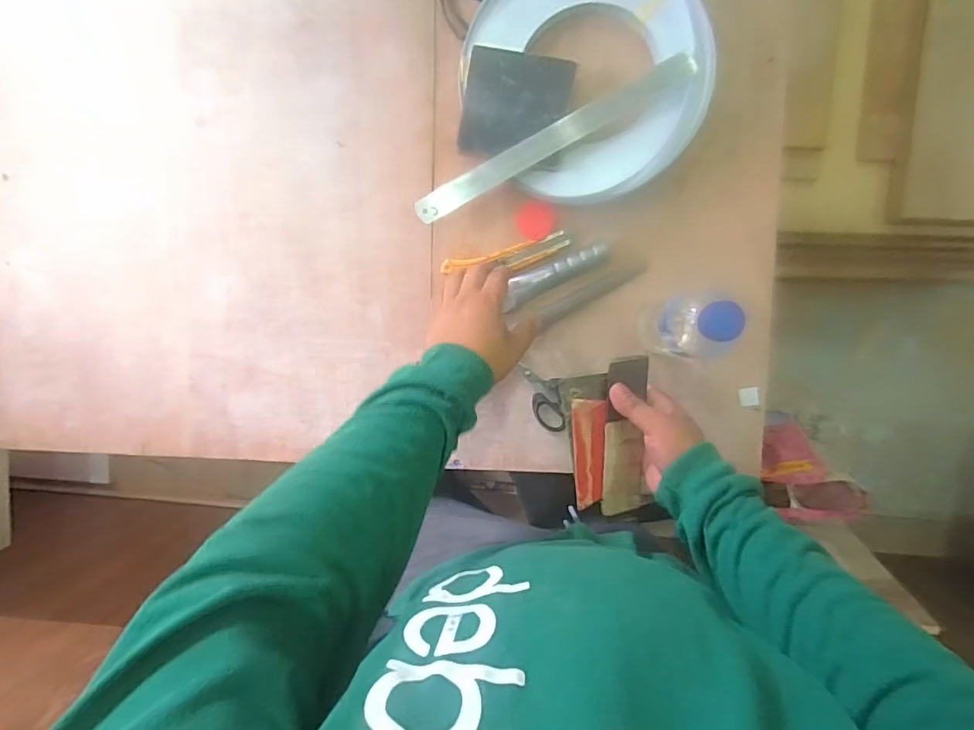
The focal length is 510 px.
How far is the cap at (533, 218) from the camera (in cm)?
57.5
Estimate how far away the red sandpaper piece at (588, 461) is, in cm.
50.5
